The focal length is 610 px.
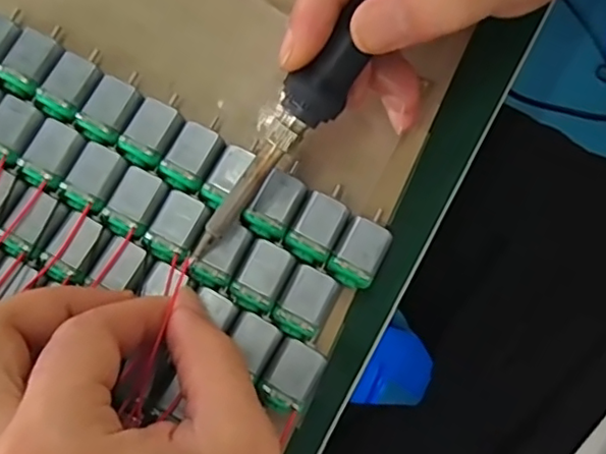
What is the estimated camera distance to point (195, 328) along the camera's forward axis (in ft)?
0.673

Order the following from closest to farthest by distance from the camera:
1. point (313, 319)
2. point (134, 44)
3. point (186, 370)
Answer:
point (186, 370) → point (313, 319) → point (134, 44)

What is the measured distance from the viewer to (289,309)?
0.763 ft

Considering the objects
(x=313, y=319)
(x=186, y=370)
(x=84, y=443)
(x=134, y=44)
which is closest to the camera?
(x=84, y=443)

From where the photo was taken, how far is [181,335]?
0.666ft

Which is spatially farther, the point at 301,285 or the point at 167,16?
the point at 167,16

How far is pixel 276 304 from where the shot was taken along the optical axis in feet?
0.770

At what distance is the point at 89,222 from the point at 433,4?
0.487ft

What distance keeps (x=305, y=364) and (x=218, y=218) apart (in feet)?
0.211

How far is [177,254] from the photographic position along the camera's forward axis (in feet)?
0.774

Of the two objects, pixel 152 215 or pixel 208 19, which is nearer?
pixel 152 215

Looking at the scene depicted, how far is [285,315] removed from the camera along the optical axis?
0.765ft

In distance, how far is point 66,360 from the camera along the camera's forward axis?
162 mm

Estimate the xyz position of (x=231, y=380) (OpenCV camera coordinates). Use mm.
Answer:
(-22, 47, 188)

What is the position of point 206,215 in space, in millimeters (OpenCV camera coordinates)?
(-38, -5, 242)

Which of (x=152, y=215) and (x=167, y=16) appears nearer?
(x=152, y=215)

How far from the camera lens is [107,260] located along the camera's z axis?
0.234 metres

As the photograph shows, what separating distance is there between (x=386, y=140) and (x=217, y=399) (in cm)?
13.6

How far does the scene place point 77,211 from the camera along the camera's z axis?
23.8cm

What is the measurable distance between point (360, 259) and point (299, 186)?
37 mm

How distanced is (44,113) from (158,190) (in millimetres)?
57

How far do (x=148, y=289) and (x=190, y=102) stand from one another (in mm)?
84

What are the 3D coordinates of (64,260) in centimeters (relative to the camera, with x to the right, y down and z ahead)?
(-9.1, 1.3, 23.2)
